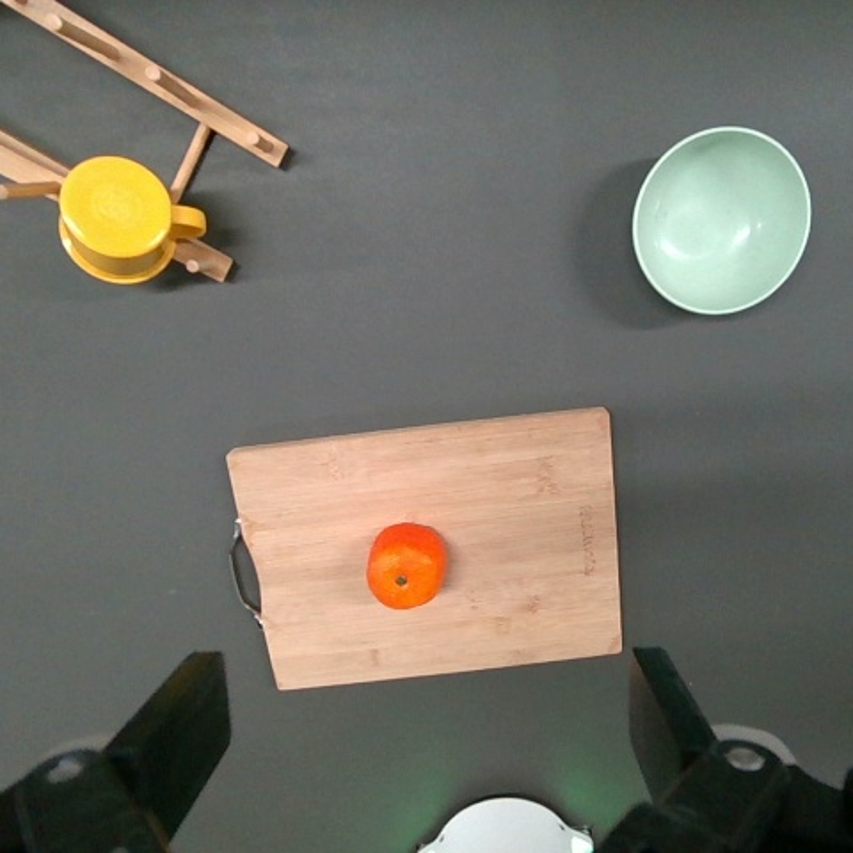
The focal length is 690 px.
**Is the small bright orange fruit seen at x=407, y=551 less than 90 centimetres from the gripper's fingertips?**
yes

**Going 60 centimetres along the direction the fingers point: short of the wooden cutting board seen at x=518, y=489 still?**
no

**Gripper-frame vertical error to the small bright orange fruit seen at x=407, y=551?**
Down 7.0 centimetres

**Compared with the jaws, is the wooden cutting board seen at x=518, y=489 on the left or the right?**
Right!

